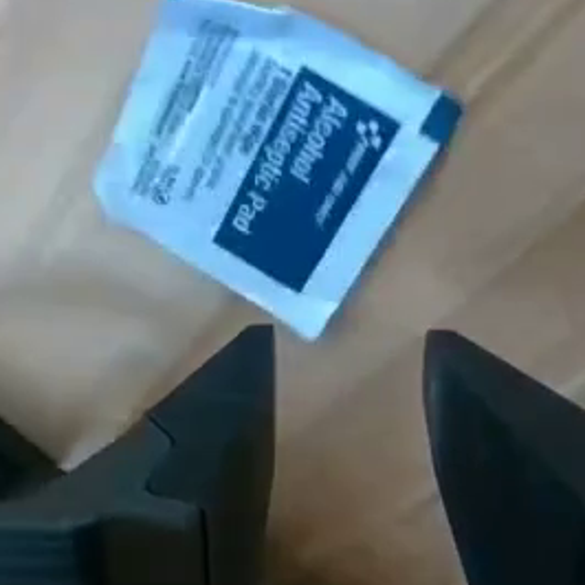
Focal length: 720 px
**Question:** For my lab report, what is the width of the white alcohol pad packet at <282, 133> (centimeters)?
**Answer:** About 5 cm

